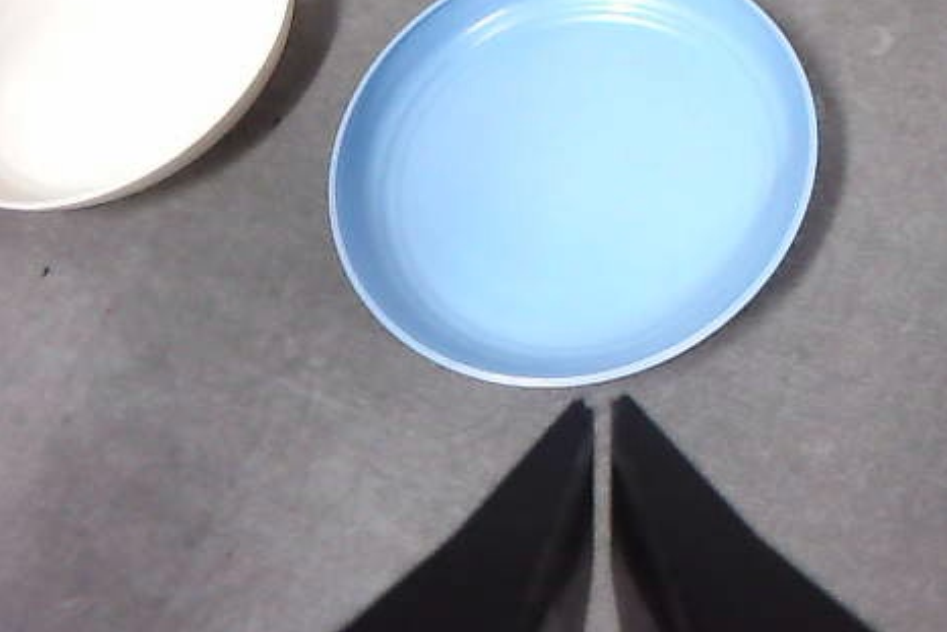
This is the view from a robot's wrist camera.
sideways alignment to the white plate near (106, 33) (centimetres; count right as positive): -24.2
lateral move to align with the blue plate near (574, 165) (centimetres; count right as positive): -1.0
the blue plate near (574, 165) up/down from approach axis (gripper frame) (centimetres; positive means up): -5.2
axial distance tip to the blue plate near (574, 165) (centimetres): 26.7
